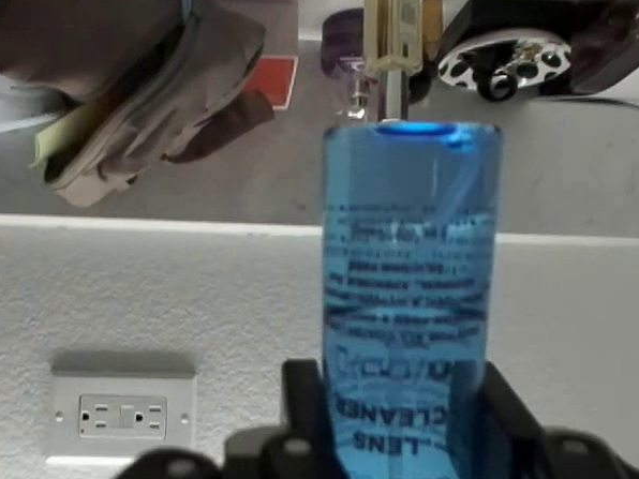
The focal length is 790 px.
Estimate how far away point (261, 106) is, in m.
0.517
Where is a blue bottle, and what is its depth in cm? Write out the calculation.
Pixel: (411, 173)
Opposite edges: (324, 347), (483, 353)
Apparent size = √((483 - 324)² + (353 - 347)²) = 159 px
True size ≈ 3.0 cm
Distance from the camera = focal length · true size / apparent size = 790 · 3.0 / 159 = 14.9 cm
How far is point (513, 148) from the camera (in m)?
0.647
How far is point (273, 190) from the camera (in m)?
0.621
